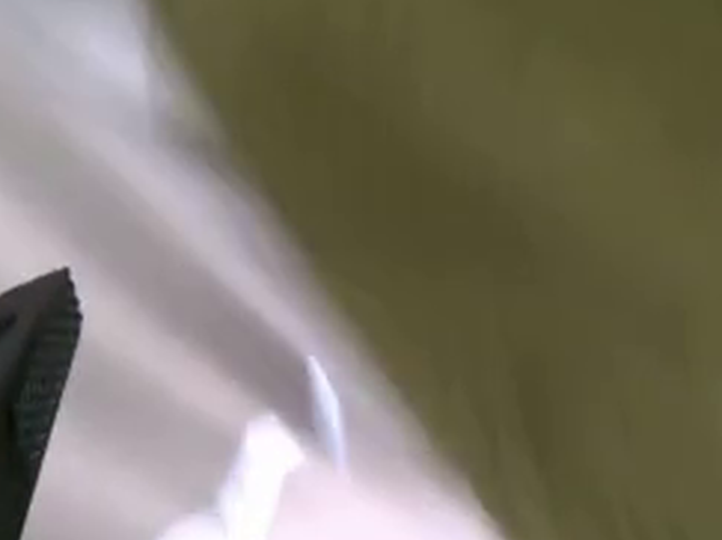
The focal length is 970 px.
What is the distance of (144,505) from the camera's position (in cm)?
137.1

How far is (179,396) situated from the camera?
52.26 inches

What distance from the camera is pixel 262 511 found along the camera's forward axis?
139.8 centimetres

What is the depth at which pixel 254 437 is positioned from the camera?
144.4 centimetres

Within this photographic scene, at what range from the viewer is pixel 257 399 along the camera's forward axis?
1.411m

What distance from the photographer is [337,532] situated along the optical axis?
1.310m
